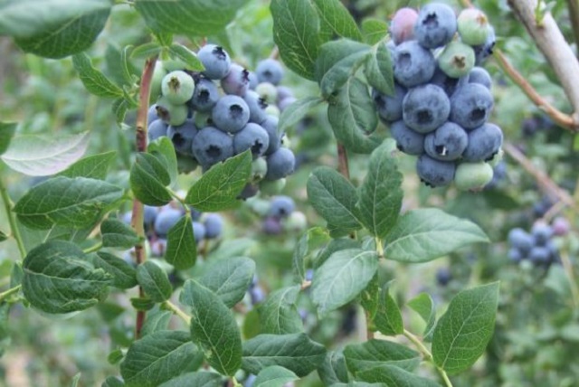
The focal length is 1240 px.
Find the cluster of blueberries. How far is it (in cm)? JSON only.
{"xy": [223, 115], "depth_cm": 43.6}
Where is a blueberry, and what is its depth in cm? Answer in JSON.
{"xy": [425, 108], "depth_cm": 41.9}
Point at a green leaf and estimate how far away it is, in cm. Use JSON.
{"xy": [66, 202], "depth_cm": 39.7}
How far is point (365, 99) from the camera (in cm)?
43.4
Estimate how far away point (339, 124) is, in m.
0.433
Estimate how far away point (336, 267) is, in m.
0.392
